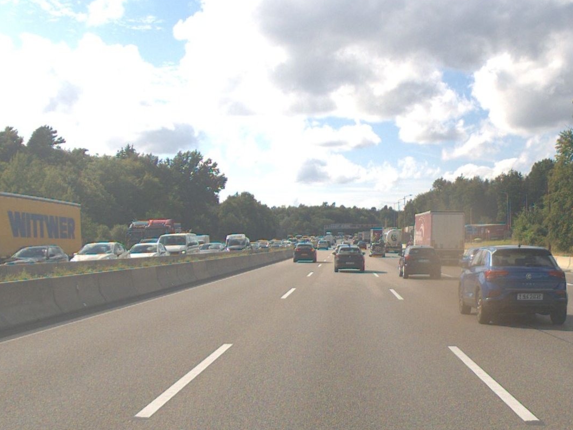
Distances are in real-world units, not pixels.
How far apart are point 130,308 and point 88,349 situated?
8673 mm

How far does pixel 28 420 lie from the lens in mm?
7864

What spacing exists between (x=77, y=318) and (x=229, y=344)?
231 inches

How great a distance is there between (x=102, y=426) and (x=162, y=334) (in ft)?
25.3

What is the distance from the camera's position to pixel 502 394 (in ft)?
29.1

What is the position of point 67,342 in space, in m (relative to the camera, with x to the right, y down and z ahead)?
(-3.44, 1.93, 14.08)

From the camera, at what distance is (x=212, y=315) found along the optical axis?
19326 millimetres

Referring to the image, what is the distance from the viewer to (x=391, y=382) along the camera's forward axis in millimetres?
9785

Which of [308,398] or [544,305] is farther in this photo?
[544,305]

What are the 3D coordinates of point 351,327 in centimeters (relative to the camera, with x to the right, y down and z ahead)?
(124, 205, 1659)

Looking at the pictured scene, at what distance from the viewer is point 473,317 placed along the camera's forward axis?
18620mm

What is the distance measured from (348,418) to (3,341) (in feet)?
27.0

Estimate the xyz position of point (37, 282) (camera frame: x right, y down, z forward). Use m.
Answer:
(-5.04, 1.31, 18.19)

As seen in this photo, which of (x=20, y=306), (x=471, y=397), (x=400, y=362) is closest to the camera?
(x=471, y=397)

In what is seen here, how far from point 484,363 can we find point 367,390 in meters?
2.60

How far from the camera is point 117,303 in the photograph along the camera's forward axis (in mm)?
23472

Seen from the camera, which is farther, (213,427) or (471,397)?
(471,397)

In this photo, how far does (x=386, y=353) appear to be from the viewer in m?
12.5

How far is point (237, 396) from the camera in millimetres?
8935

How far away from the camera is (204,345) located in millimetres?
13522

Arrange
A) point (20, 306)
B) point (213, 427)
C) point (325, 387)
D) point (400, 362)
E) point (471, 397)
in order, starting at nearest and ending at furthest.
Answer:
point (213, 427), point (471, 397), point (325, 387), point (400, 362), point (20, 306)

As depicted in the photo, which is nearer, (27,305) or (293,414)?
(293,414)

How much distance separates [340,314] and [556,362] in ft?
28.6
